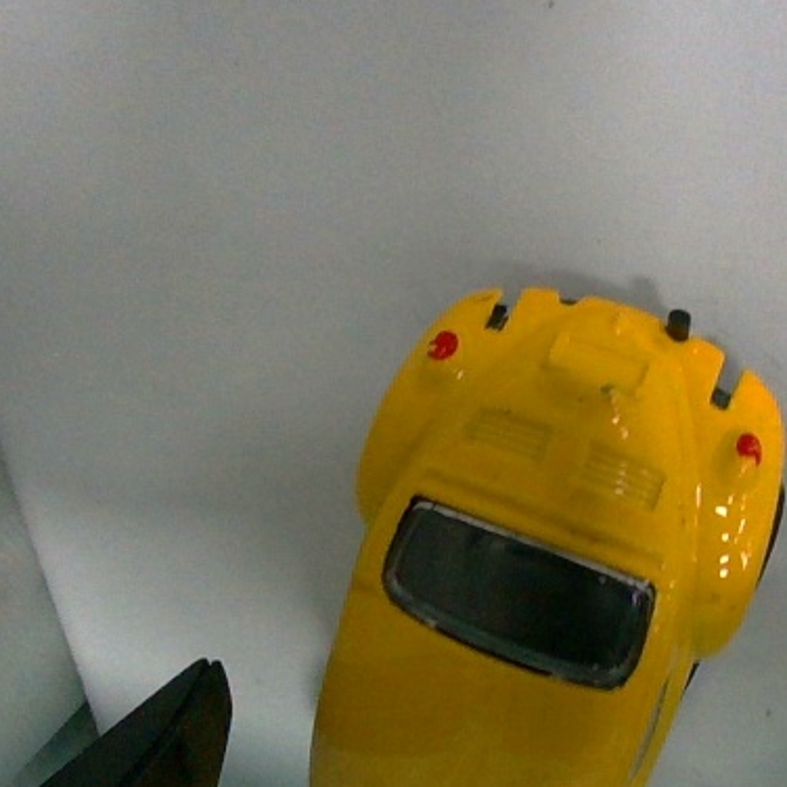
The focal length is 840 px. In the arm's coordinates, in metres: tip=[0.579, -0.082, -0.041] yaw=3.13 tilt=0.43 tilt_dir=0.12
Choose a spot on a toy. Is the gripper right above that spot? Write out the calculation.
Toy: at (543, 622)
Going straight down, the gripper lands at: (549, 665)
Gap right in the image ≈ 0.003 m
Gap up in the image ≈ 0.021 m
Image right, in the arm's axes = (cos(yaw), sin(yaw)) = (cos(3.13), sin(3.13)) = (-1.000, 0.012)
Image up, in the arm's axes = (-sin(yaw), cos(yaw)) = (-0.012, -1.000)
Move = gap right · image right + gap up · image up = 0.003 · (-1.000, 0.012) + 0.021 · (-0.012, -1.000) = (-0.003, -0.021) m
Target = tip + move = (0.579, -0.082) + (-0.003, -0.021) = (0.576, -0.103) m
Length of the move = √((-0.003)² + (-0.021)²) = 0.021 m
Lined up (within 0.02 m)? 0.021 ≥ 0.02, so no
